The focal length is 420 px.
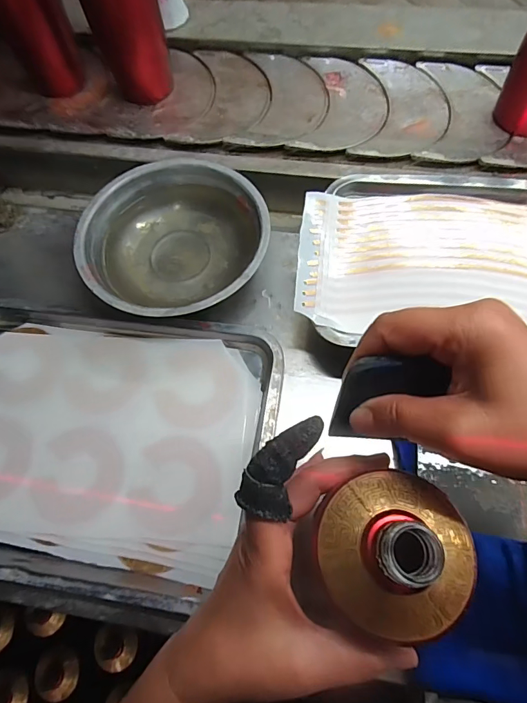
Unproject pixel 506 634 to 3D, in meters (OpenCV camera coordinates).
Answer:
(0.175, 0.204, 0.302)

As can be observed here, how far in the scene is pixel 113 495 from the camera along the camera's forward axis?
0.385 m

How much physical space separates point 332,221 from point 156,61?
323 millimetres

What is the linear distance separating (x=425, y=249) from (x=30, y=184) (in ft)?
1.769

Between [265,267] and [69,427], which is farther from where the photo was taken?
[265,267]

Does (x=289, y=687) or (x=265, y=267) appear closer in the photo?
(x=289, y=687)

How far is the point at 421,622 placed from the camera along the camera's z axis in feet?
0.625

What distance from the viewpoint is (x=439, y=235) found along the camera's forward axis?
1.398 ft

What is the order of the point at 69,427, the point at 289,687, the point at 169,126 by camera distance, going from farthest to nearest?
the point at 169,126 → the point at 69,427 → the point at 289,687

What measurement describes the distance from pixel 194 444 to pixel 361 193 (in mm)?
313

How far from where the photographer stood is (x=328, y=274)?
407mm

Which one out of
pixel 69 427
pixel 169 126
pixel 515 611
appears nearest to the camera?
pixel 515 611

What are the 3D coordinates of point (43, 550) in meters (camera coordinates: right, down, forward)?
(-0.191, 0.172, 0.363)

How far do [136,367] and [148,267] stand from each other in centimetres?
12.3

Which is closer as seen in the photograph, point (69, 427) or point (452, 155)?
point (69, 427)

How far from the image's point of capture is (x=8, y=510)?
15.01 inches

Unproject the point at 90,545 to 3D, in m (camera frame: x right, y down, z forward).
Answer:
(-0.151, 0.170, 0.366)

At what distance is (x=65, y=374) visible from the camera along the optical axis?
42.7 cm

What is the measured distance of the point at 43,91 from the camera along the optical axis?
0.578 m

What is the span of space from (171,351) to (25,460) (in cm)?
17.1

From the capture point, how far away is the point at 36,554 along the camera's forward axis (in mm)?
361

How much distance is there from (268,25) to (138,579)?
70.4 centimetres

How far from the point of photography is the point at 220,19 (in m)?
0.603
